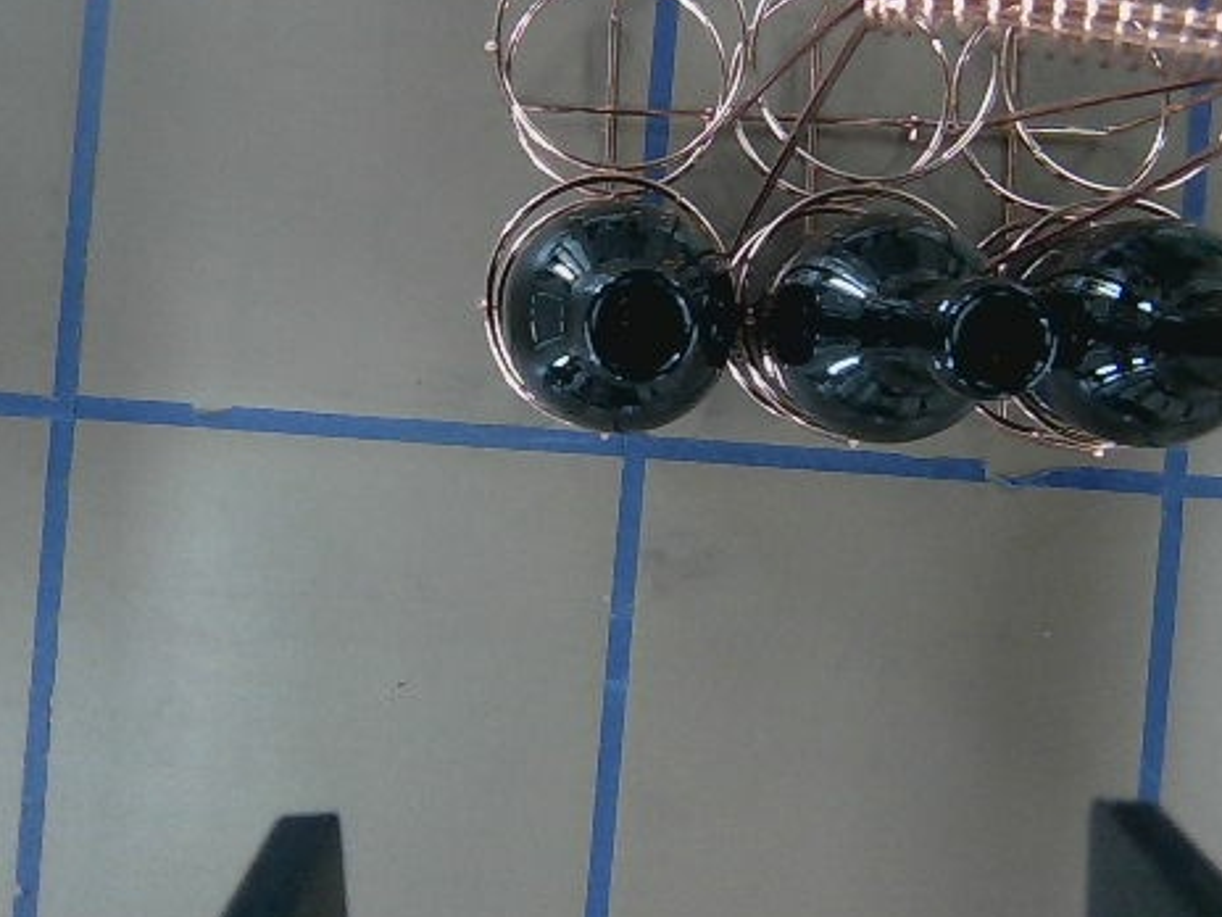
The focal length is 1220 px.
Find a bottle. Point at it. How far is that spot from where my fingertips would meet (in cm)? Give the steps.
Where the fingertips would meet: pixel (709, 835), depth ~ 16.0 cm
Bottle: pixel (1175, 333), depth ~ 34.0 cm
Ahead = object depth - fingertip depth = 34.0 - 16.0 = 18.0 cm
Right of the fingertips ~ 14.2 cm
Down from the fingertips ~ -7.2 cm
Distance = sqrt(ahead**2 + right**2 + down**2) = sqrt(18.0**2 + 14.2**2 + (-7.2)**2) = 24.0 cm
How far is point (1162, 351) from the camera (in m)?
0.346
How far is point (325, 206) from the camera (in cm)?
52.1
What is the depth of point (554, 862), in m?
0.526
